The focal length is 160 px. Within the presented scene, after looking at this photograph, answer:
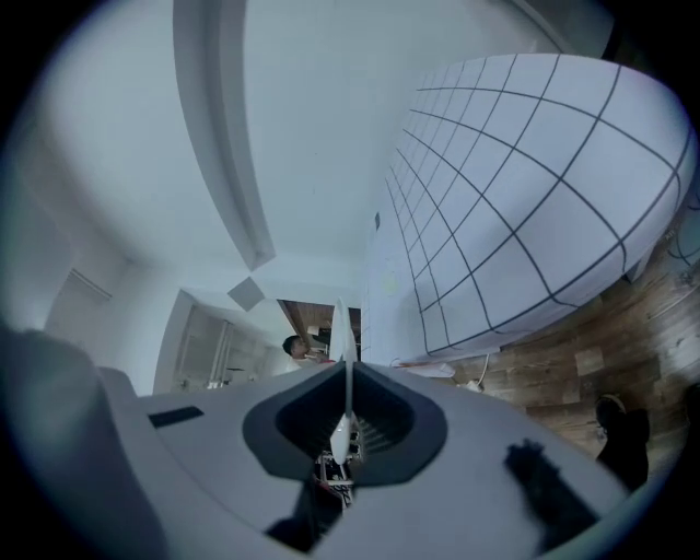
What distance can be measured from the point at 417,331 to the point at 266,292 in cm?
131.9

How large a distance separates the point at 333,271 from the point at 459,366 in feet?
3.551

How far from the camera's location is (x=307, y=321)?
2.741 metres

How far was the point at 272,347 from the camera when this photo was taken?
477.4 cm

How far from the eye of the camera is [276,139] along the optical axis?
1.624 feet

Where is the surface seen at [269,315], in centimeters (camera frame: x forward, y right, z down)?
(210.8, -114.6, 49.6)

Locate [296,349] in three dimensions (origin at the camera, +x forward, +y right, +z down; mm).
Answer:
(1603, -584, 731)

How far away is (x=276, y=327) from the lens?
107.07 inches

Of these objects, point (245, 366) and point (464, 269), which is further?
point (245, 366)

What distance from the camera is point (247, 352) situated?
3.969m

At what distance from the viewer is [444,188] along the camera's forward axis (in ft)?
0.769

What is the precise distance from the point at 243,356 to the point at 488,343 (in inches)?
200.53

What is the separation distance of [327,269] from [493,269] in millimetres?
1089

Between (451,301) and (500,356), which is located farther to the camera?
(500,356)

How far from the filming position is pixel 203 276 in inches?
38.37

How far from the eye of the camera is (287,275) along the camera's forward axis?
110.6 centimetres

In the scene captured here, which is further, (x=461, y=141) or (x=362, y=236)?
(x=362, y=236)
